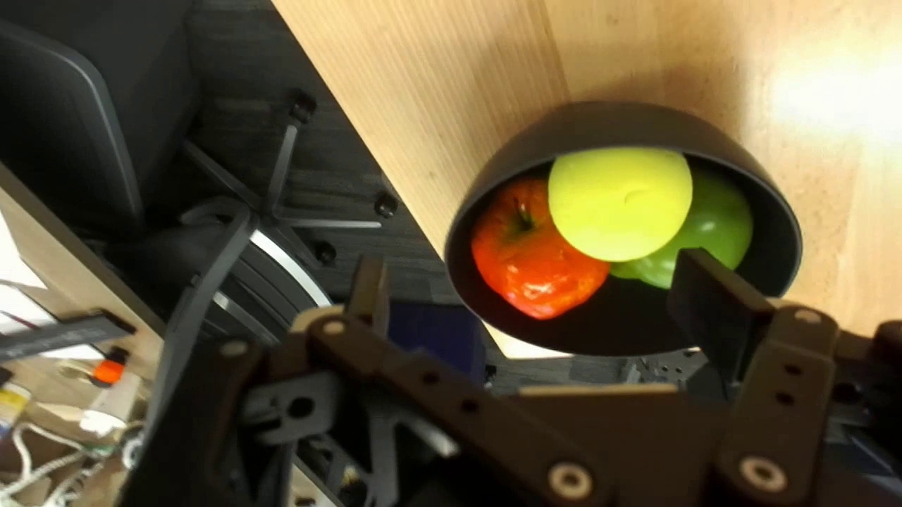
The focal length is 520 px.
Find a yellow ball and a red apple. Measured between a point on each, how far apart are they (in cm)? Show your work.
Yellow ball: at (618, 187), depth ≈ 21.7 cm
Red apple: at (543, 275), depth ≈ 26.4 cm
Gap in the image plane ≈ 4.5 cm
Depth gap = 26.4 - 21.7 = 4.7 cm
Distance = sqrt(gap in the image plane^2 + depth gap^2) = sqrt(4.5^2 + 4.7^2) = 6.5 cm
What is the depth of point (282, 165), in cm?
145.7
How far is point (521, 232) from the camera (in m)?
0.27
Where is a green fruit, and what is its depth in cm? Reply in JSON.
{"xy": [715, 229], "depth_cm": 24.5}
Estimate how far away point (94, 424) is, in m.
1.34
